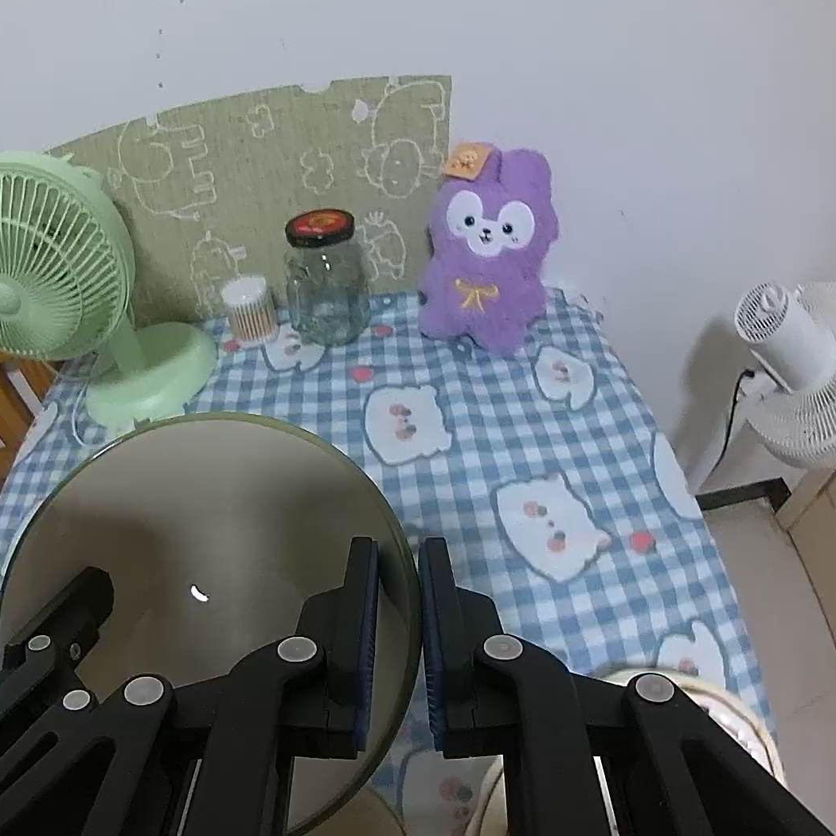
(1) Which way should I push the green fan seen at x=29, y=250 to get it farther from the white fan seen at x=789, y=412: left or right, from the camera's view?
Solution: left
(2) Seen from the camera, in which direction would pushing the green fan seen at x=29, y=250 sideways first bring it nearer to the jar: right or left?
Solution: right
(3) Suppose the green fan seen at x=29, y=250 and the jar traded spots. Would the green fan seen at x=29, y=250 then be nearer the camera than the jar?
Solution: no
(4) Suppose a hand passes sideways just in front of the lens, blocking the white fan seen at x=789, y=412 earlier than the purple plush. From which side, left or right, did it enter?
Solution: right
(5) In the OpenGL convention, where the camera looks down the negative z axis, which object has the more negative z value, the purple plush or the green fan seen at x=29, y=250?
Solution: the purple plush
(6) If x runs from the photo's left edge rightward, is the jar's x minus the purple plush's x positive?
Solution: no
